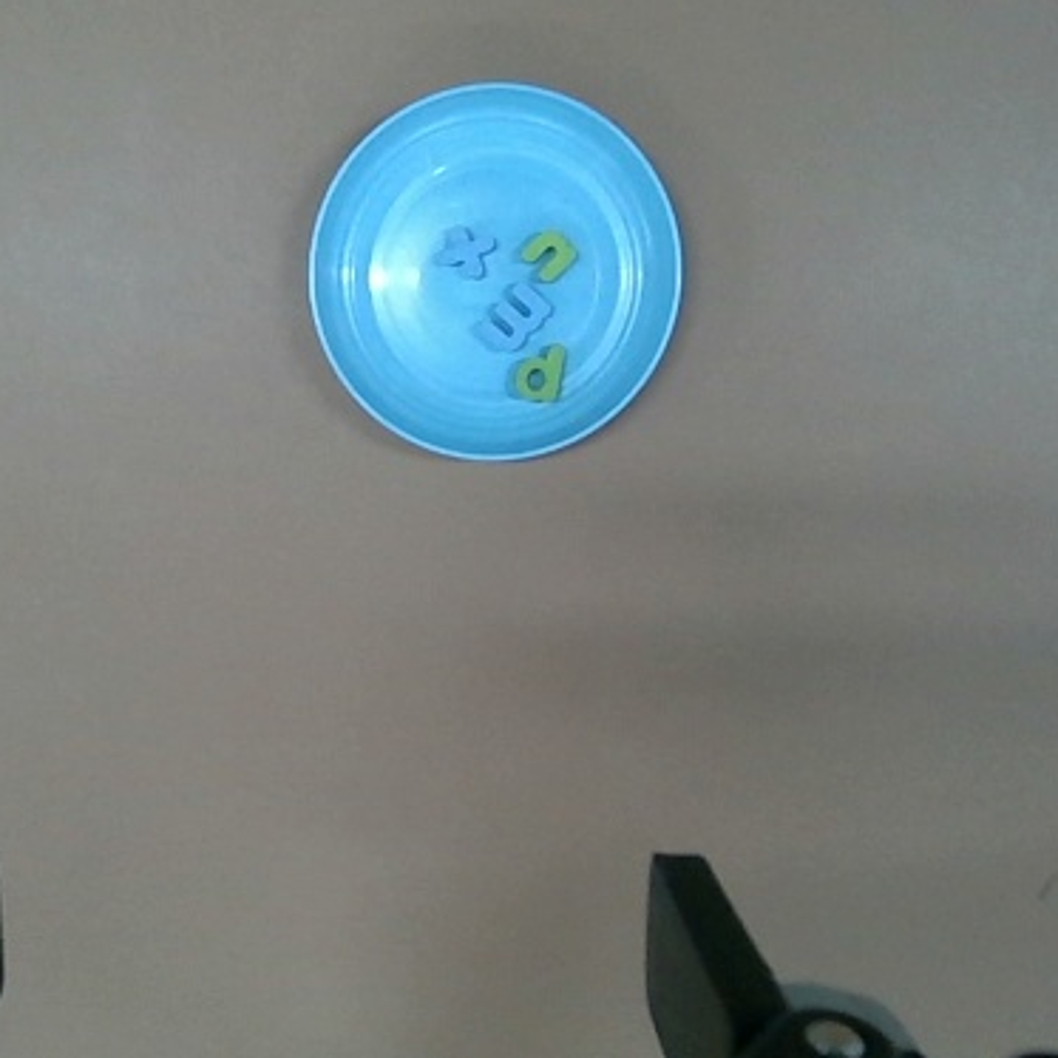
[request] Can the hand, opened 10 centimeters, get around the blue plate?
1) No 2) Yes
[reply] 1
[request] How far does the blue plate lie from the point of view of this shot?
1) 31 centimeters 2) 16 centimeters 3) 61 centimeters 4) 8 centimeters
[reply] 3
